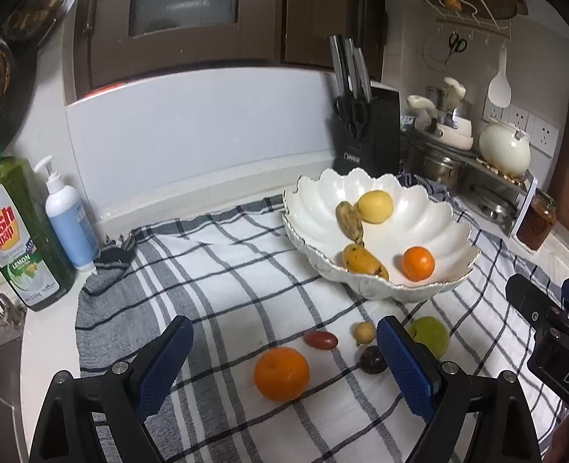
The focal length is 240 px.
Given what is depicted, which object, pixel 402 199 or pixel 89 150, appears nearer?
pixel 89 150

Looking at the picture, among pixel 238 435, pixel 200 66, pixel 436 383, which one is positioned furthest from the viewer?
pixel 200 66

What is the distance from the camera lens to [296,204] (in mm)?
349

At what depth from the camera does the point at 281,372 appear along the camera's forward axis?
0.16 metres

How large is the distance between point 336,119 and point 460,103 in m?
0.33

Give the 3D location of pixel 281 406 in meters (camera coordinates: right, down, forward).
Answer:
(-0.002, 0.150, 0.168)

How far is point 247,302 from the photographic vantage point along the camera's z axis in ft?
0.86

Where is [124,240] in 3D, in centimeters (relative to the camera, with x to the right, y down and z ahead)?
(-27.7, 1.0, 35.1)

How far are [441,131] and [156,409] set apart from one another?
677mm

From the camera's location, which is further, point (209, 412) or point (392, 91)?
point (392, 91)

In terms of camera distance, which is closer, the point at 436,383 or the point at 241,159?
the point at 436,383

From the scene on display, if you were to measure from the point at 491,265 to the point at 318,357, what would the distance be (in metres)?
0.37

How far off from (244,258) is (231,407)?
19.5cm

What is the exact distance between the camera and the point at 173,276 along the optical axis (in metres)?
0.29

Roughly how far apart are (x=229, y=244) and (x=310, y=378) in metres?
0.22

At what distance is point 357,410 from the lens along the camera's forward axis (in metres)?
0.16

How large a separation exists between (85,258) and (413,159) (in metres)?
0.75

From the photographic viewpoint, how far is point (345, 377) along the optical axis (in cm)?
19.0

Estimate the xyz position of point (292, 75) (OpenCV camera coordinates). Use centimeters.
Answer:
(1.5, -30.4, 39.7)

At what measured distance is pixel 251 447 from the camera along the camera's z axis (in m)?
0.14

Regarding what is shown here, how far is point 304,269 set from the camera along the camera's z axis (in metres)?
0.31

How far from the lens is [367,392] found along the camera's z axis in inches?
6.94

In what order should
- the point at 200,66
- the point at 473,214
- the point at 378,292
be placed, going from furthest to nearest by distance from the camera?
1. the point at 473,214
2. the point at 200,66
3. the point at 378,292
